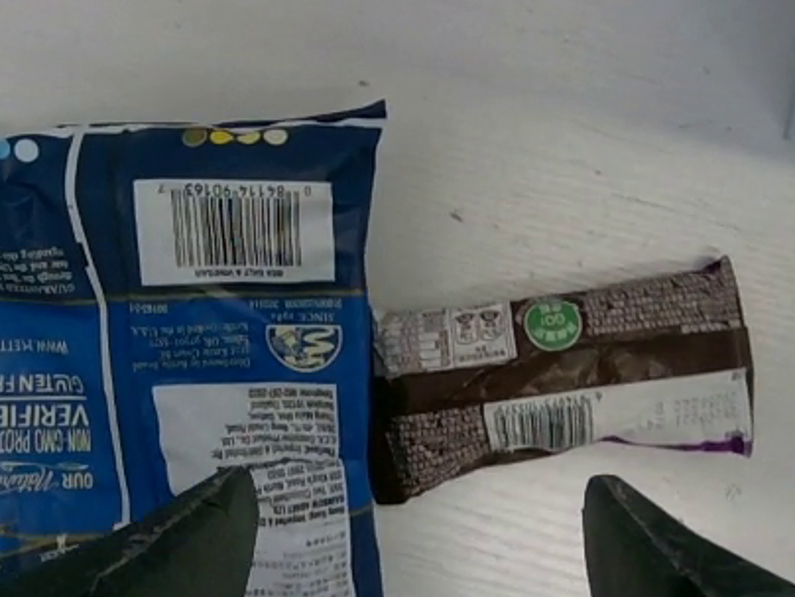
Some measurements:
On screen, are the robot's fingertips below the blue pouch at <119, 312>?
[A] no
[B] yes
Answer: B
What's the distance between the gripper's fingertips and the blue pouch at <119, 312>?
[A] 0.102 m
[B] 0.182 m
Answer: A
